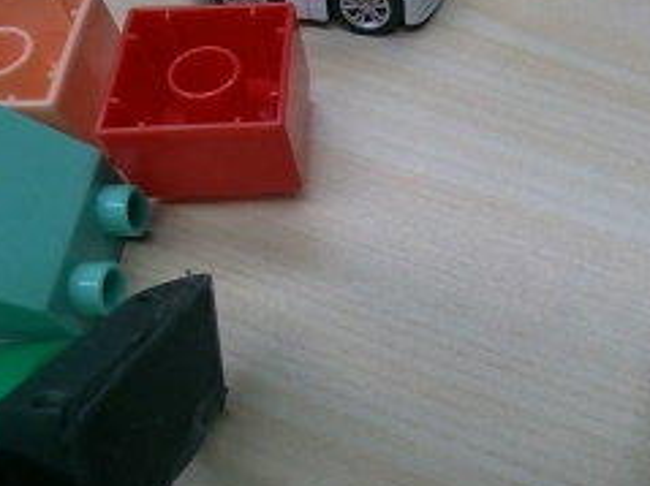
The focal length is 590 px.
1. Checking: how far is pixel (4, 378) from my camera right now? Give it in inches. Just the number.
3.7
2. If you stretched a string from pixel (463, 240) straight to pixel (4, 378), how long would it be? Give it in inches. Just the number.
3.0
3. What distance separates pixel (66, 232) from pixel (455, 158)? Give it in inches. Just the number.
2.9
